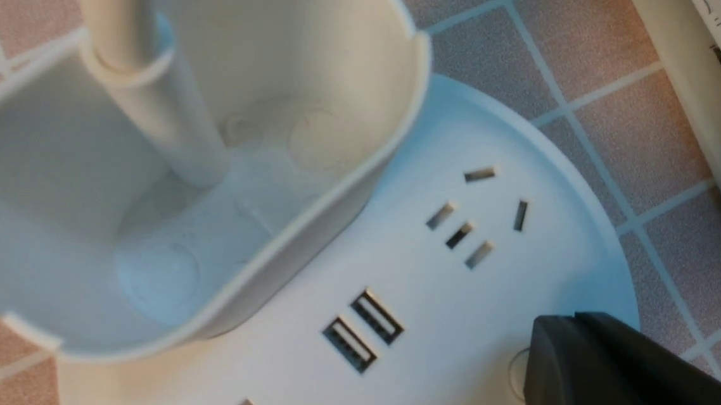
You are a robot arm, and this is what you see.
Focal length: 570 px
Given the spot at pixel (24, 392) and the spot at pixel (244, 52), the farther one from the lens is the spot at pixel (24, 392).
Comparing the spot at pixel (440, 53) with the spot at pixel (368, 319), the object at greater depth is the spot at pixel (440, 53).
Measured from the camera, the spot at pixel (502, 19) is 16.4 centimeters away.
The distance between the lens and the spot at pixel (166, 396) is 11.2 centimeters.
